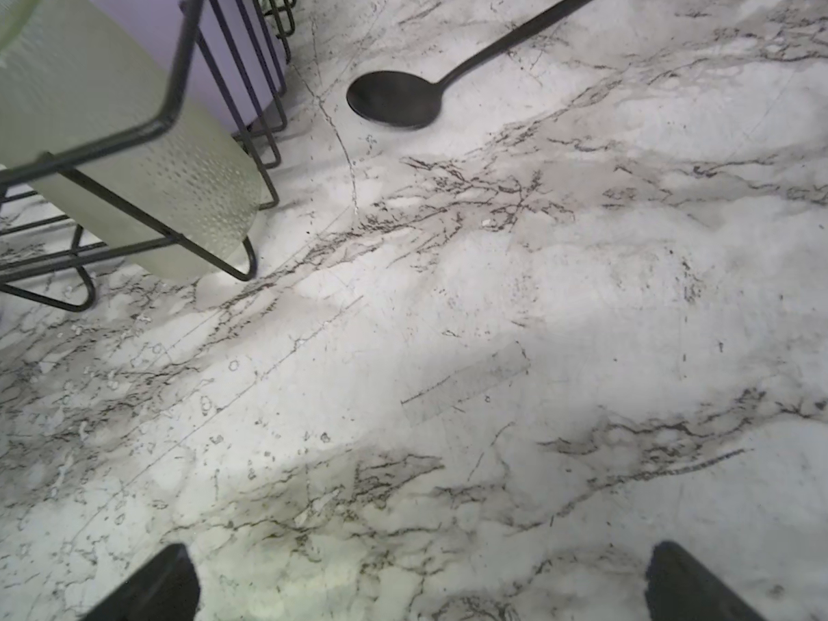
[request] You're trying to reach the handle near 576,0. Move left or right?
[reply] Easy: right.
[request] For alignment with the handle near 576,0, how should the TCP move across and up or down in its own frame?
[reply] It's 8.6 centimeters right and 12.1 centimeters up in the gripper's frame.
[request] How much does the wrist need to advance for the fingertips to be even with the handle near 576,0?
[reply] 24.6 centimeters ahead.
